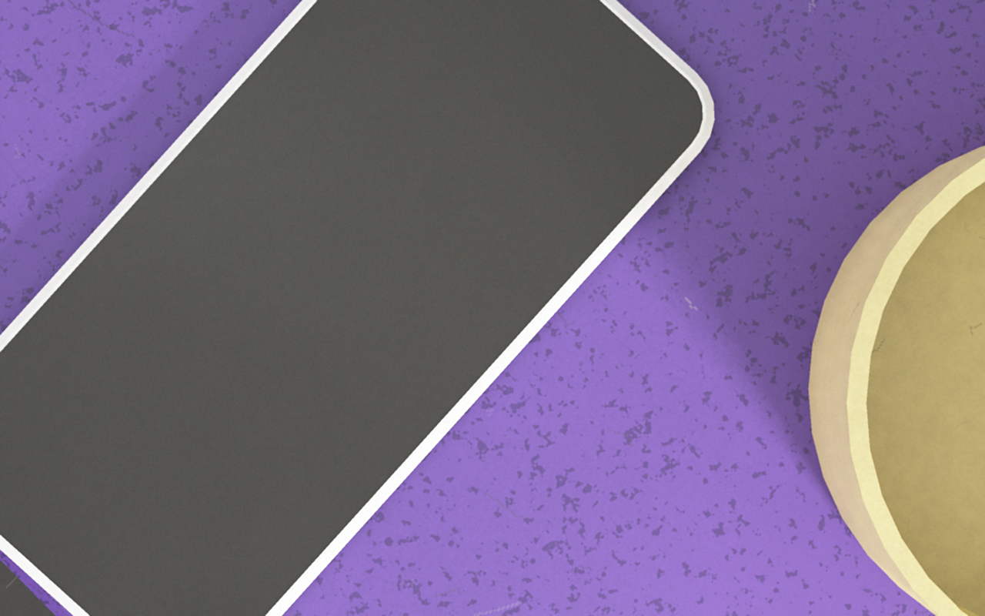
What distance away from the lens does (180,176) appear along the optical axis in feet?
2.290

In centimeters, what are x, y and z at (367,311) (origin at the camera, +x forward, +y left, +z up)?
(69.8, 2.2, -0.1)

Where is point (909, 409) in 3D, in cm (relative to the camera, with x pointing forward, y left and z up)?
(70.2, -7.3, -1.8)

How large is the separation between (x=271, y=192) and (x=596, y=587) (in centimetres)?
9.0

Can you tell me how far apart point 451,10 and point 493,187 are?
0.103 ft

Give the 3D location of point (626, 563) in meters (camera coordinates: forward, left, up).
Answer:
(0.707, -0.023, -0.045)

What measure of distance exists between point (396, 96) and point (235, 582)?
3.49 inches

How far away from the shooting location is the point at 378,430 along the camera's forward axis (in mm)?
698

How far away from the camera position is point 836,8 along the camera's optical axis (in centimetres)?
70.6

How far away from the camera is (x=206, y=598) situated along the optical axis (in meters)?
0.699

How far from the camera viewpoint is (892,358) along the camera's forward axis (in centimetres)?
70.2

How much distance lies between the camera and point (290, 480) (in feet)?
2.291

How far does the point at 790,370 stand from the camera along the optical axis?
0.706 m

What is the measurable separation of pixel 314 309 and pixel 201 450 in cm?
3.1

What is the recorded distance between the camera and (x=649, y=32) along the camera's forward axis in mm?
699

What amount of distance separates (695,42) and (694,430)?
6.8cm

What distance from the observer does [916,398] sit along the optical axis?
70.2cm

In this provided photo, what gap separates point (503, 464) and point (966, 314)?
85mm
